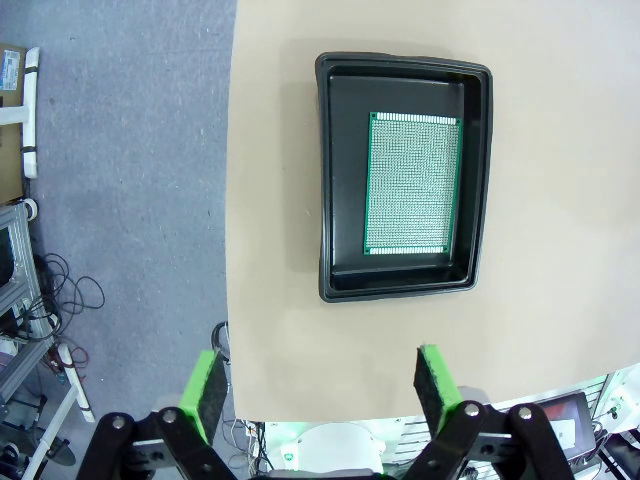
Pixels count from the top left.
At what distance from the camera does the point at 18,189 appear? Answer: About 99.1 cm from the camera.
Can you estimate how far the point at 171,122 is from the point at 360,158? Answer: Somewhere around 98.1 cm.
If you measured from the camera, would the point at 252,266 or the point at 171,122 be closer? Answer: The point at 252,266, it seems.
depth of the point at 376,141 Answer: 27.6 cm, roughly.
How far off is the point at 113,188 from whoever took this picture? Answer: Somewhere near 110.2 cm.
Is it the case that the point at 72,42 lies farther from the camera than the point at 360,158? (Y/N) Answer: Y
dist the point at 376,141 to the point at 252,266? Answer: I'd say 14.7 cm.
